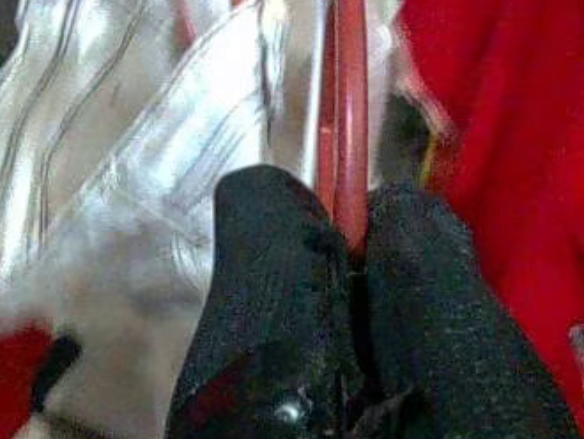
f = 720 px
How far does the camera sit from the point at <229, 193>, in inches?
3.7
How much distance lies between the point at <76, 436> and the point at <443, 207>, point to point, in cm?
96.6
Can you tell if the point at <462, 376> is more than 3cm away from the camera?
yes
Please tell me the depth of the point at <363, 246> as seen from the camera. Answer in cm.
8.5
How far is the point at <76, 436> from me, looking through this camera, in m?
0.966
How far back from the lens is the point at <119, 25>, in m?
0.359
